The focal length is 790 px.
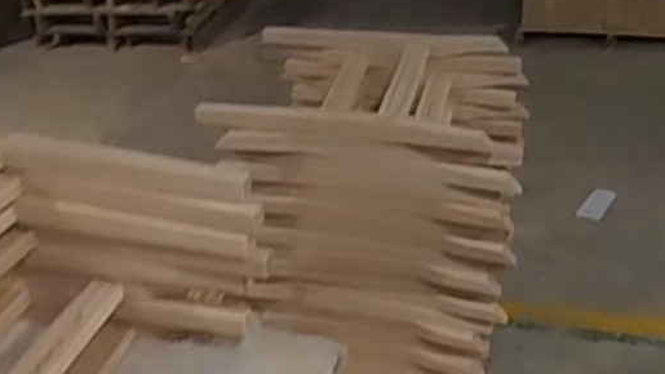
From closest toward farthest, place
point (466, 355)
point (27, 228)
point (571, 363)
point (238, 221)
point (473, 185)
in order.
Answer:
1. point (238, 221)
2. point (27, 228)
3. point (473, 185)
4. point (466, 355)
5. point (571, 363)

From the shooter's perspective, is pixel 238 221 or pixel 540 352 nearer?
pixel 238 221

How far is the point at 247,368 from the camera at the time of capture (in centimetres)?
115.9

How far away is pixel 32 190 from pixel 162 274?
8.83 inches

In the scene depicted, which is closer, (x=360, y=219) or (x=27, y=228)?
(x=27, y=228)

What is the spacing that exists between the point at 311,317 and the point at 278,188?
0.398m

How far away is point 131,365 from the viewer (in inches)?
46.16

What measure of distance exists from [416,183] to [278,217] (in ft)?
1.001

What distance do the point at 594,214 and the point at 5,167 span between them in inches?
82.69

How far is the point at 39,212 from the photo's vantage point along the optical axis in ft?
3.738

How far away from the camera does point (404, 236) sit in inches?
65.87

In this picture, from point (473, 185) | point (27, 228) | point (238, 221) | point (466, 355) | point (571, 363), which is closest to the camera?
point (238, 221)

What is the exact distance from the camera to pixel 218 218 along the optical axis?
1.056 metres

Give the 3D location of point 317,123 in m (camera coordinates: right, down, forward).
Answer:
(-0.032, -0.130, 1.610)

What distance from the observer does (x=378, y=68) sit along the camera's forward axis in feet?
6.658

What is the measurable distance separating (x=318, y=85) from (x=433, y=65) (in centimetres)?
31.8

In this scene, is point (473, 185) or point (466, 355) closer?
point (473, 185)

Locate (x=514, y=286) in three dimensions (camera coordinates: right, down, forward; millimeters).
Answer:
(580, 320, 2541)

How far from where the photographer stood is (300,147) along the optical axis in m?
1.632

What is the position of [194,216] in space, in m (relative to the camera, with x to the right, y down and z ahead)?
(-0.188, 0.039, 1.064)

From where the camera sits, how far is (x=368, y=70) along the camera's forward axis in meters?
2.022

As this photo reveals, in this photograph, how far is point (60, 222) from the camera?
113.7cm

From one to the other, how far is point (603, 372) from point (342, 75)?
3.399 ft
